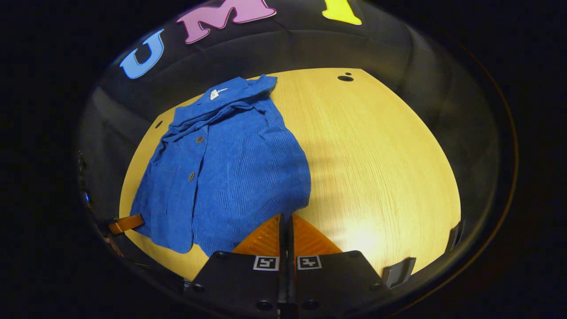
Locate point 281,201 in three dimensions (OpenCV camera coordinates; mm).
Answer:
(-5, 58, 180)

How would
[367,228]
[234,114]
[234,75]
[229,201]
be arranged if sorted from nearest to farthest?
[367,228] < [229,201] < [234,114] < [234,75]

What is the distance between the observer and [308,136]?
0.25 metres

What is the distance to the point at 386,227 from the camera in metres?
0.14

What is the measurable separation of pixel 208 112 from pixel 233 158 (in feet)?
0.56

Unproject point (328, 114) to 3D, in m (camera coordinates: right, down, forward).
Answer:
(0.094, -0.117, 0.275)

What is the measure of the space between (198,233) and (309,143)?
10.13 inches

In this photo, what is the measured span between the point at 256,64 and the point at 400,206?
0.65m

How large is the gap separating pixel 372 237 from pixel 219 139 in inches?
13.52

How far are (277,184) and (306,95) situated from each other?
276mm

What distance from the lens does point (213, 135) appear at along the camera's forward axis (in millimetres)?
295

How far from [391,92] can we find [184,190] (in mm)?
626

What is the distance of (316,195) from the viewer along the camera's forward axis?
189 mm

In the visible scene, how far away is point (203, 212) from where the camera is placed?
0.19 metres

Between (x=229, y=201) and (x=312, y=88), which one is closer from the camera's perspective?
(x=229, y=201)

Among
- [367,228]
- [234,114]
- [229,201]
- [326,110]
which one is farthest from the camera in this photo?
[234,114]

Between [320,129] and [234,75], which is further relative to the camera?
[234,75]

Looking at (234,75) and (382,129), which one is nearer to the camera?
(382,129)

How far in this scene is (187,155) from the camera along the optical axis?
0.28 metres

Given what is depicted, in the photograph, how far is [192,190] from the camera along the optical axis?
0.710ft

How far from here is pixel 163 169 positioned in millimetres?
270

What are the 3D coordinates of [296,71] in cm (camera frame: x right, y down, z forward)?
(4.5, -41.9, 45.4)

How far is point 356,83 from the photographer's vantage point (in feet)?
1.14
